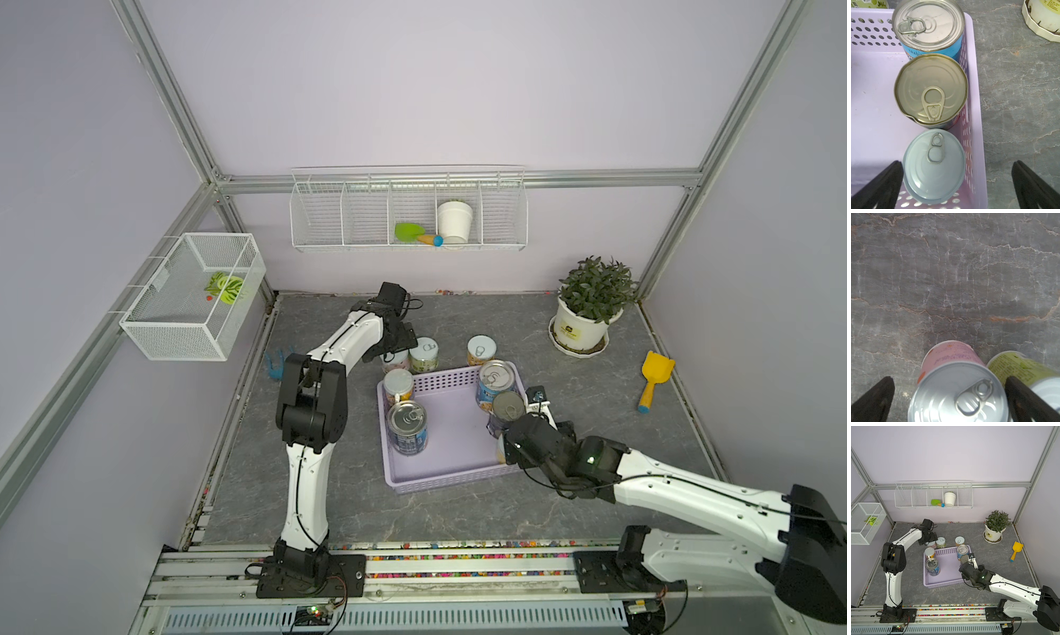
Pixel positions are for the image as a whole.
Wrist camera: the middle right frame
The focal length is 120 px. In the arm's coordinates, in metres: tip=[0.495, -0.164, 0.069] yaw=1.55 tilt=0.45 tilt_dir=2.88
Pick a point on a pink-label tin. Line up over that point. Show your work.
Pink-label tin: at (950, 355)
Spot straight below the gripper: (947, 382)
Error right in the image ≈ 0.003 m
Error up in the image ≈ 0.020 m
Image right, in the arm's axes = (cos(yaw), sin(yaw)) = (cos(1.55), sin(1.55)) = (0.021, 1.000)
Image up, in the arm's axes = (-sin(yaw), cos(yaw)) = (-1.000, 0.021)
Move = error right × image right + error up × image up = 0.003 × (0.021, 1.000) + 0.020 × (-1.000, 0.021) = (-0.020, 0.003) m
Goal = tip + move = (0.495, -0.164) + (-0.020, 0.003) = (0.475, -0.161) m
Distance to move = √((-0.020)² + 0.003²) = 0.02022 m
Lined up before moving (within 0.02 m)? 0.02022 ≥ 0.02, so no
